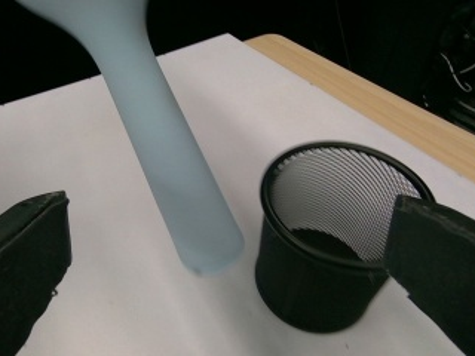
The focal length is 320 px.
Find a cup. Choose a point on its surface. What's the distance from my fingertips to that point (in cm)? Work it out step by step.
Where the fingertips would meet: at (219, 202), depth ~ 11.2 cm
Cup: at (333, 186), depth ~ 21.9 cm
Forward = object depth - fingertip depth = 21.9 - 11.2 = 10.7 cm
Right of the fingertips ~ 8.6 cm
Down from the fingertips ~ -0.3 cm
Straight-line distance = sqrt(forward**2 + right**2 + down**2) = sqrt(10.7**2 + 8.6**2 + (-0.3)**2) = 13.7 cm
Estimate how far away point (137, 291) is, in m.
0.249
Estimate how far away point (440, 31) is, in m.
1.034
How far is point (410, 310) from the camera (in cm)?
22.2
